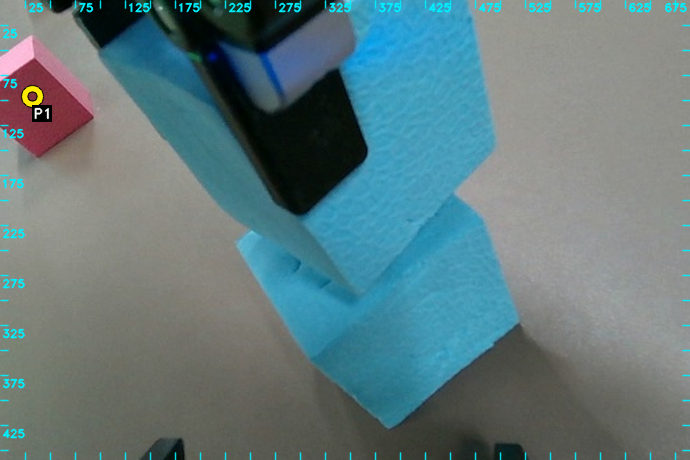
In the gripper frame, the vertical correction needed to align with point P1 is 6 in up.
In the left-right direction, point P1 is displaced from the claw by 10 in left.
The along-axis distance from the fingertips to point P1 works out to 10 in.
